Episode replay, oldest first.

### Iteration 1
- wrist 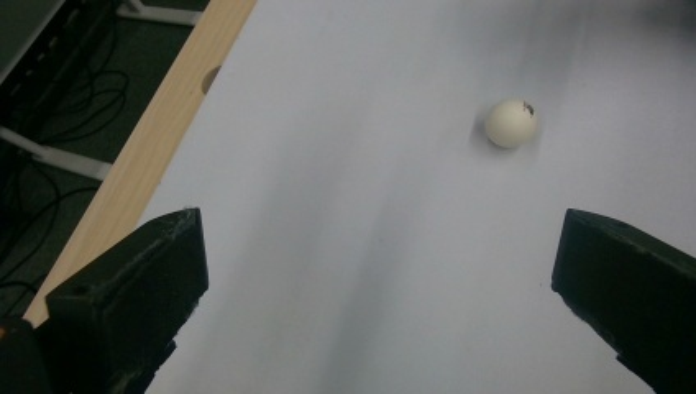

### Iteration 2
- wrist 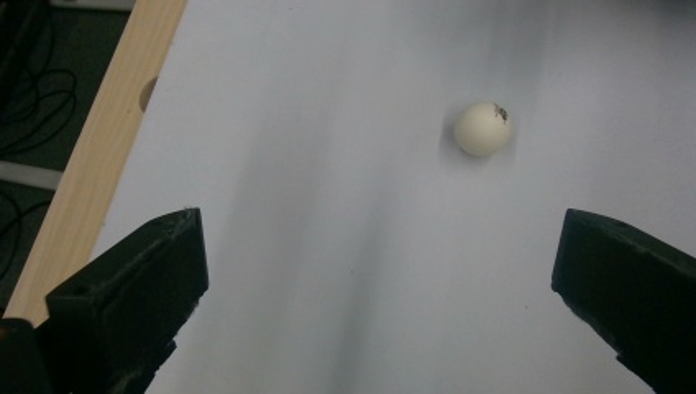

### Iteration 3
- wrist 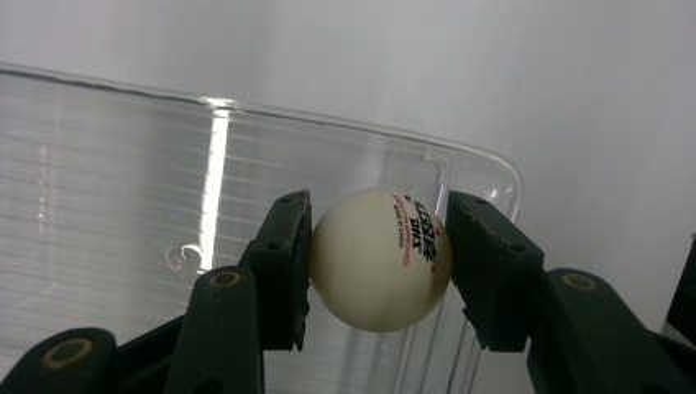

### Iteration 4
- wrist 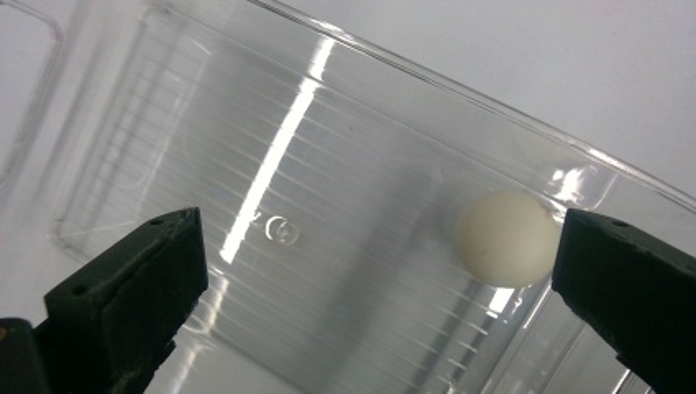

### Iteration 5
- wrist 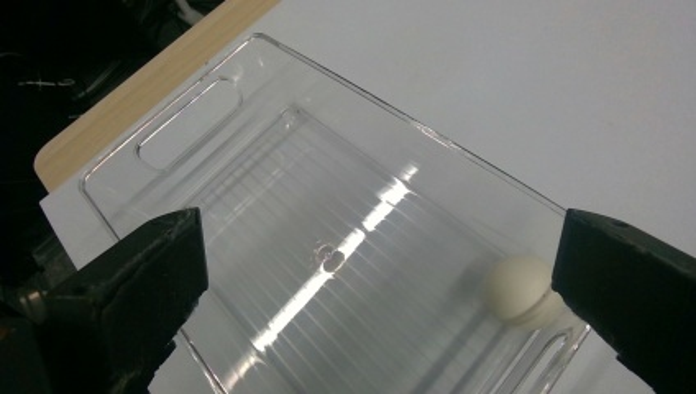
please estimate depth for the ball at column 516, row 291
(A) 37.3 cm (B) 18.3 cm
B
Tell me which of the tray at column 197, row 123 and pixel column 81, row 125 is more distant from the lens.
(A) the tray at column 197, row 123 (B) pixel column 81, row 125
B
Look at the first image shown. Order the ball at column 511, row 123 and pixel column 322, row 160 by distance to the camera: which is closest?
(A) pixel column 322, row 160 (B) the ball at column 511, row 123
B
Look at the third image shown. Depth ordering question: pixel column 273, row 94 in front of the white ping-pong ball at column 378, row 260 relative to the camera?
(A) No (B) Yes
A
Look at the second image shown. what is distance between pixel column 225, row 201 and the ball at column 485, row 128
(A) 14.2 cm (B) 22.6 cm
B
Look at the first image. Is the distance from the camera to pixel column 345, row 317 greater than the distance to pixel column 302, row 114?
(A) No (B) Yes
A
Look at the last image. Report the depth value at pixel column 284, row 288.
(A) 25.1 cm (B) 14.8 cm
A
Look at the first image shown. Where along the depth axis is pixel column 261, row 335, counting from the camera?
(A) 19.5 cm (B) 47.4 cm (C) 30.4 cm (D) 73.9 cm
C
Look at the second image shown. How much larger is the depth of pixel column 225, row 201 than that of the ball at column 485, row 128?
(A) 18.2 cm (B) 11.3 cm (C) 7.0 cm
C
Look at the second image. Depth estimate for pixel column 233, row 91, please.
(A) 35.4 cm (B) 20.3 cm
A
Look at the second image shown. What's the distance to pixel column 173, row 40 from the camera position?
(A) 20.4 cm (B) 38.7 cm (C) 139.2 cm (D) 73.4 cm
B
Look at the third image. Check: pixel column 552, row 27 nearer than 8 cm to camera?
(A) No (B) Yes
A
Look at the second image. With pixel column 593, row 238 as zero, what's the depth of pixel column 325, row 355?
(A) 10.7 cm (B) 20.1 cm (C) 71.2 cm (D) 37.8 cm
B
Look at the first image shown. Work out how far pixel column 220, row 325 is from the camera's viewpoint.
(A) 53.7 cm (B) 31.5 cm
B
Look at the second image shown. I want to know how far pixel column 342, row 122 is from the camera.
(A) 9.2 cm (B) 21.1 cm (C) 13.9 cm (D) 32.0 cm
D
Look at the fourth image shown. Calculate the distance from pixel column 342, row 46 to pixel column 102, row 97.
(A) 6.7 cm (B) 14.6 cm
B
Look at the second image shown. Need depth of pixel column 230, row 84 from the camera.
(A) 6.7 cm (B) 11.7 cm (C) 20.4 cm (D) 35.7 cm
D
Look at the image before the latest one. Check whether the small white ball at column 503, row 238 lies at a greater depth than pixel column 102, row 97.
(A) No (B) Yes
A
